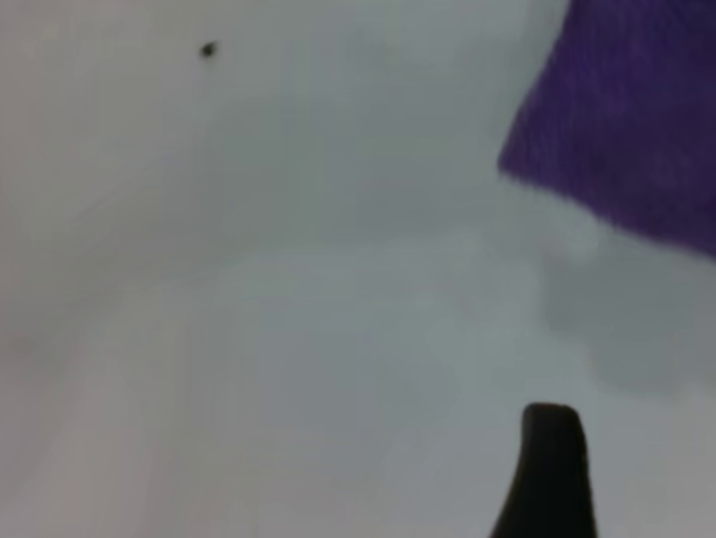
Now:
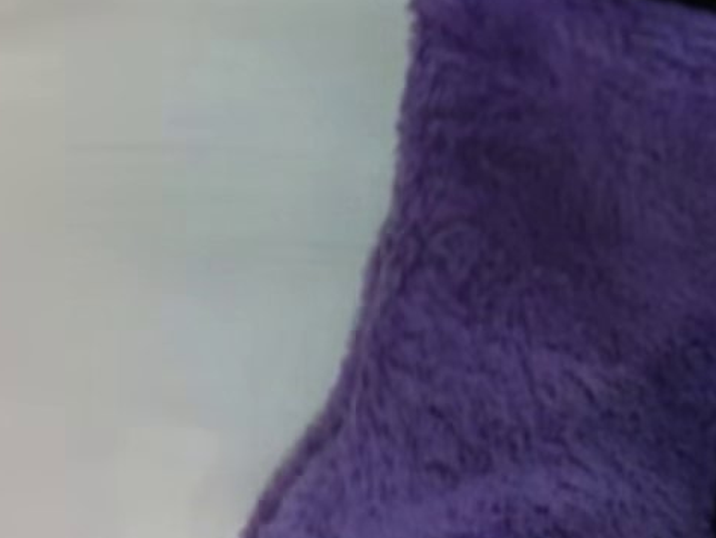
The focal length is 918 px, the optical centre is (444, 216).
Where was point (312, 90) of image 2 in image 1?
out of view
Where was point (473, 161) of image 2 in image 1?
out of view
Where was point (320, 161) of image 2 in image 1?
out of view
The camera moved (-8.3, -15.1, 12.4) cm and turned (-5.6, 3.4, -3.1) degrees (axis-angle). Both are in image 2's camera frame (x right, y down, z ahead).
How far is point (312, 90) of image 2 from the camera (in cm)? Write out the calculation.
In image 1: out of view, so can't triangulate
Estimated depth ≈ 12.8 cm
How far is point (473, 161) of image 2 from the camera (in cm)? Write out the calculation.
In image 1: out of view, so can't triangulate
Estimated depth ≈ 12.3 cm
